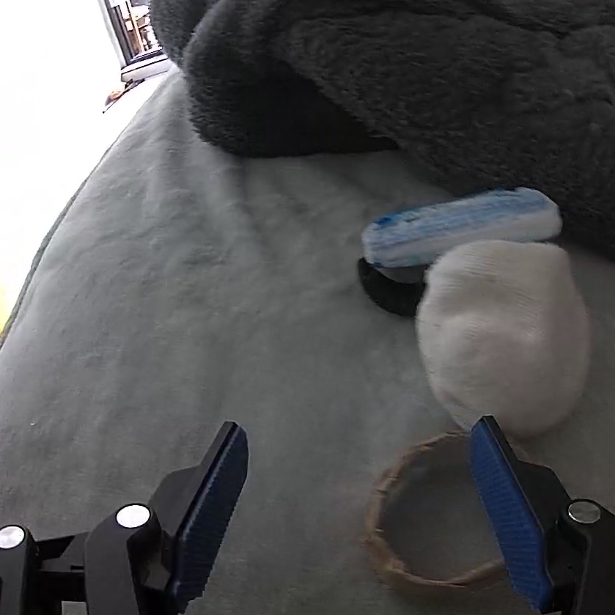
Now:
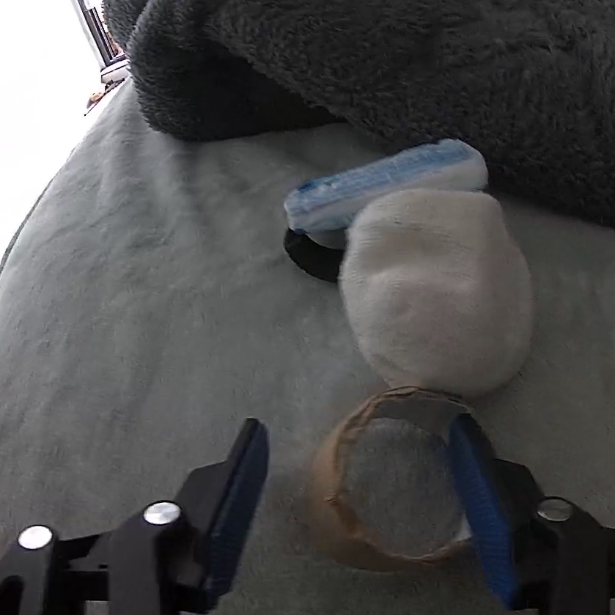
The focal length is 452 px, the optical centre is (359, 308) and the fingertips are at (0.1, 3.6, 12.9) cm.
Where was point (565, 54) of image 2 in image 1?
out of view
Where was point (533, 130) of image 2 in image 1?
[595, 182]
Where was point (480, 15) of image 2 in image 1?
[546, 60]
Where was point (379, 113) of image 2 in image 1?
[448, 151]
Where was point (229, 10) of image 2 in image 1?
[303, 30]
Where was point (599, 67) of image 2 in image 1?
out of view
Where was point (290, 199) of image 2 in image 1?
[370, 233]
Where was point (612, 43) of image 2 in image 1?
out of view
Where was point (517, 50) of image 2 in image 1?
[584, 102]
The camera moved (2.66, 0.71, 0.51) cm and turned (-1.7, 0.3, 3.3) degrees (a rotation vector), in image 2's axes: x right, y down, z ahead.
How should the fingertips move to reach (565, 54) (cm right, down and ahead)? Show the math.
Match in image 1: out of view, so can't triangulate
Depth by eye ≈ 15.7 cm
Right of the camera ≈ 8.9 cm
Down from the camera ≈ -10.9 cm
Offset = (right, down, depth) - fingertips = (8.9, -10.9, 15.7) - (0.1, 3.6, 12.9) = (8.8, -14.5, 2.8) cm
Between the fingers? no
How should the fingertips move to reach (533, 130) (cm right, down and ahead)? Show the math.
Match in image 1: (595, 182)
Lens distortion: too large to triangulate
Depth by eye ≈ 16.3 cm
Right of the camera ≈ 7.0 cm
Down from the camera ≈ -7.2 cm
Offset = (right, down, depth) - fingertips = (7.0, -7.2, 16.3) - (0.1, 3.6, 12.9) = (6.9, -10.8, 3.4) cm
Between the fingers? no
